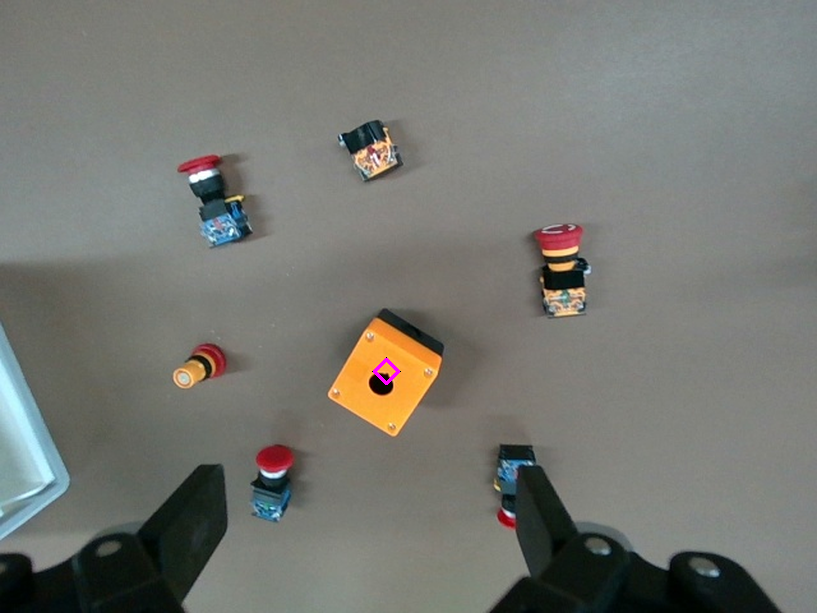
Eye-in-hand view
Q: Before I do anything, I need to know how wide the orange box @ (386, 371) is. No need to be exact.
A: 7 cm
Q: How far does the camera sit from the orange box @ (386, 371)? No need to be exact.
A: 42 cm
